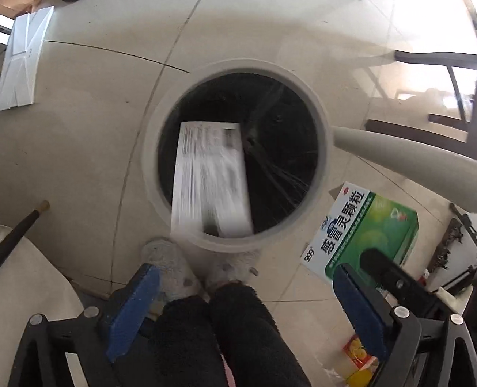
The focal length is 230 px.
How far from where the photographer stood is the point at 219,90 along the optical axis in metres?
0.294

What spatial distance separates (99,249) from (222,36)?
614 millimetres

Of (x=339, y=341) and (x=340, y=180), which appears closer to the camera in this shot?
(x=340, y=180)

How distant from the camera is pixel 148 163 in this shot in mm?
232

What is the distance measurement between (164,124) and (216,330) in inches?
17.38

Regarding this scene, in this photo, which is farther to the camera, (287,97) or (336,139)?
(336,139)

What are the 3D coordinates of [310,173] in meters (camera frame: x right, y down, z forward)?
(0.106, -0.030, 0.316)

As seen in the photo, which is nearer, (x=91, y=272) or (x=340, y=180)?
(x=91, y=272)

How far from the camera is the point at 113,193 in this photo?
47.4 centimetres

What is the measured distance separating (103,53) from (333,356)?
78.41 inches

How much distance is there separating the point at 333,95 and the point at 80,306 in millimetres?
852

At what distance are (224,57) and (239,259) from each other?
0.486m

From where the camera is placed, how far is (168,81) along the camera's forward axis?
1.411 feet

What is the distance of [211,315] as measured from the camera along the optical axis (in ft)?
1.578

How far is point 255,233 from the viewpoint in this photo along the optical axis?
0.314 meters

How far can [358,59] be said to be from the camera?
1.748 ft

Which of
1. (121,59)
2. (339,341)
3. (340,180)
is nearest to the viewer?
(121,59)

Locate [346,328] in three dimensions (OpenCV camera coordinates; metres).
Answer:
(0.683, 0.852, 1.107)

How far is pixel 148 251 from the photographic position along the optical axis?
52.5 centimetres

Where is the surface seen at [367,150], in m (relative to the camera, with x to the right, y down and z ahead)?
(0.241, -0.083, 0.366)

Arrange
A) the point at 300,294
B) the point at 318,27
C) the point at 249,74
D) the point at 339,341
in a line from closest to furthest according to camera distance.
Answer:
the point at 249,74, the point at 318,27, the point at 300,294, the point at 339,341

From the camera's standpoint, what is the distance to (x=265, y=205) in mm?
354

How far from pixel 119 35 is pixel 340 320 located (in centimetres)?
150.9
